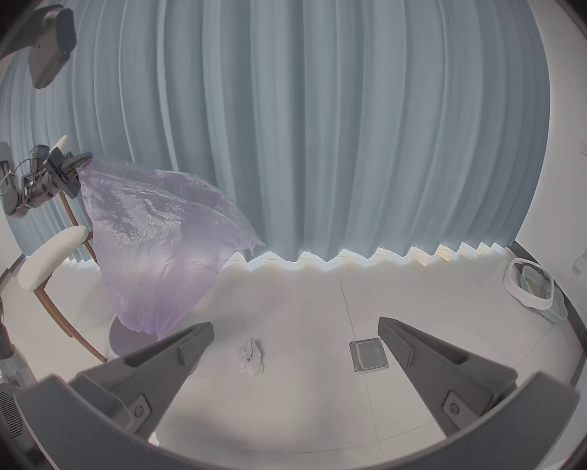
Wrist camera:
Compute the norm of the vector from pixel (386, 120) to pixel (384, 224).
A. 425 millimeters
B. 143 millimeters
C. 247 millimeters
A
How much distance separates the camera from pixel (333, 140)?
A. 534 millimeters
B. 250 millimeters
A
Give the depth of pixel (419, 149) relative to the camera.
A. 1020 millimeters
B. 1991 millimeters
C. 522 millimeters
C
Tell me how far it is between pixel (197, 164) and pixel (419, 149).
A. 840 millimeters
B. 1192 millimeters
C. 1692 millimeters
D. 591 millimeters
A
Depth of pixel (384, 224) minus depth of pixel (340, 138)?
A. 115 millimeters
B. 210 millimeters
B
Kindly provide the distance between pixel (340, 138) and pixel (333, 140).
A. 28 millimeters
B. 13 millimeters
A
Is pixel (386, 120) farther from the camera than pixel (197, 164), or is it the other way around?
A. pixel (197, 164)
B. pixel (386, 120)
A
